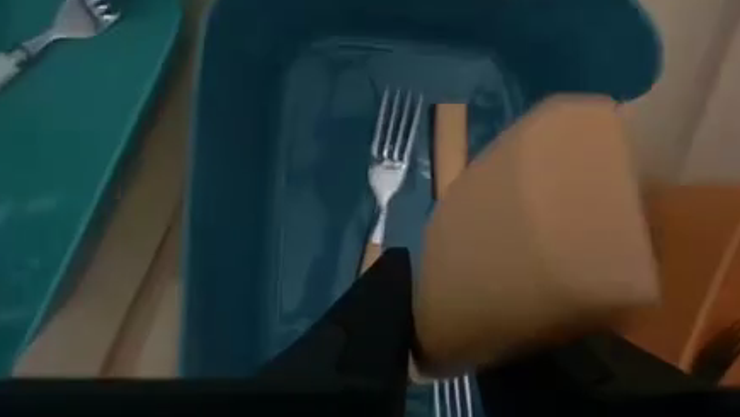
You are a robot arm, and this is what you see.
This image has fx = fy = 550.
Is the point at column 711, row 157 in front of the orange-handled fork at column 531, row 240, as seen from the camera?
no
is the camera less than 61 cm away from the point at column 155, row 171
yes
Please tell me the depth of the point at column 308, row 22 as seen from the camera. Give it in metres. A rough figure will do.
0.29 m.
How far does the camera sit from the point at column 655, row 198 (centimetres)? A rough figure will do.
Looks like 32 cm.
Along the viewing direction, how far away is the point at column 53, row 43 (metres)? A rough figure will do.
Approximately 0.31 m.
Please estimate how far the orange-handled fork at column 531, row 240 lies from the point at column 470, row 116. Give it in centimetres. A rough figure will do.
approx 28 cm
